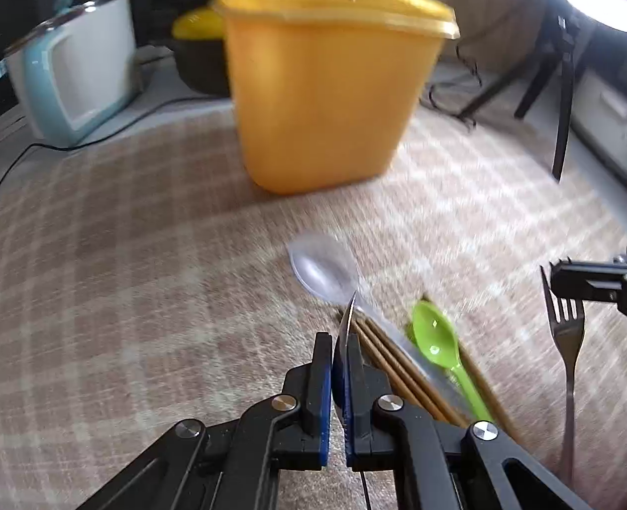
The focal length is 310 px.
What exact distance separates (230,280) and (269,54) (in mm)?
130

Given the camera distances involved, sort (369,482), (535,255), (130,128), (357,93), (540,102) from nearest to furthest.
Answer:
(369,482) < (357,93) < (535,255) < (130,128) < (540,102)

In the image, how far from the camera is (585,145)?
388mm

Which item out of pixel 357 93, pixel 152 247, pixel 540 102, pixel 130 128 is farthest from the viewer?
pixel 540 102

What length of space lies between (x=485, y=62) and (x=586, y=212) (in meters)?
0.411

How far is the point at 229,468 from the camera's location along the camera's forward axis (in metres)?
0.054

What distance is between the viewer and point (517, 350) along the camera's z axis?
169 mm

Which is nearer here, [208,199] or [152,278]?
[152,278]

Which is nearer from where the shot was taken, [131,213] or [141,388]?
[141,388]

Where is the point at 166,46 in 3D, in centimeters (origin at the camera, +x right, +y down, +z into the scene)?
(-16.6, -23.0, 25.2)

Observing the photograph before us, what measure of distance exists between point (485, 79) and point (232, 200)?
1.808 feet

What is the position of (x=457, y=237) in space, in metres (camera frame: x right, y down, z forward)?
(0.110, -0.014, 0.218)

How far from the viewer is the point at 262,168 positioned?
0.206m

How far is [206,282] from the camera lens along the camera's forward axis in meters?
0.182

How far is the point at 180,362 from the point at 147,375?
22 millimetres

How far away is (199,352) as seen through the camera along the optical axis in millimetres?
158

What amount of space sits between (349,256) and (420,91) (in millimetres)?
123

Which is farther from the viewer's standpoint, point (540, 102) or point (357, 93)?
point (540, 102)

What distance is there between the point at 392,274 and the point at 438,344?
55mm

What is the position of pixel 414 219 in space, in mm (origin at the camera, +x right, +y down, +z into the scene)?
(77, -27, 224)

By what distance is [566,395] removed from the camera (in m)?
0.148

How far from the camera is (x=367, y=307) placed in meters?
0.182

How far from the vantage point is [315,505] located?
0.117m
